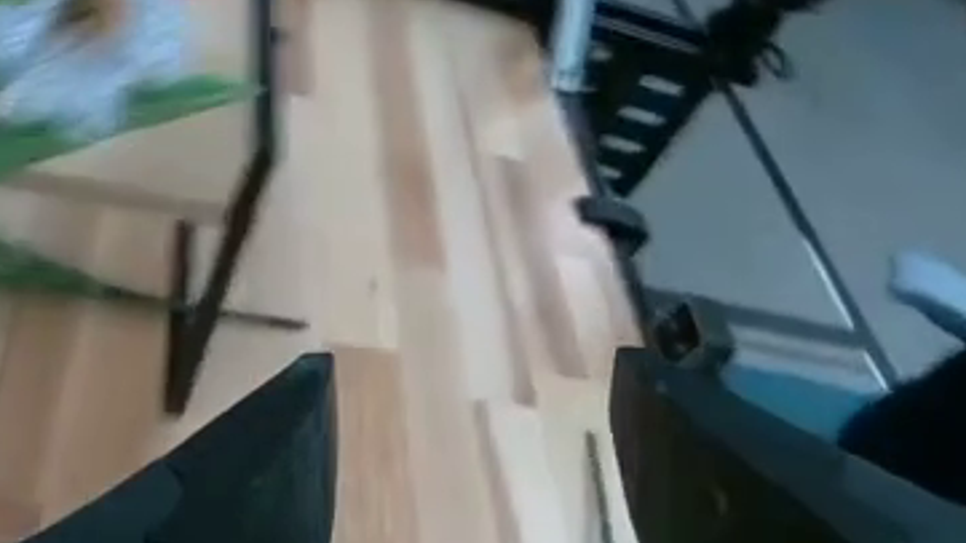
<question>Suppose the image is rotated 180 degrees. Which of the leaf at (14,148) or the bloom at (86,41) would end up nearer the bottom edge?
[a] the bloom [b] the leaf</question>
<answer>[a]</answer>
<question>To approach the bloom at (86,41) from its side facing away from the gripper, should you come in from the left or right, in the camera's view?
[a] right [b] left</question>
<answer>[b]</answer>
<question>Would tapping the bloom at (86,41) from the left move it closer to the middle of the image?
[a] no [b] yes</question>
<answer>[b]</answer>
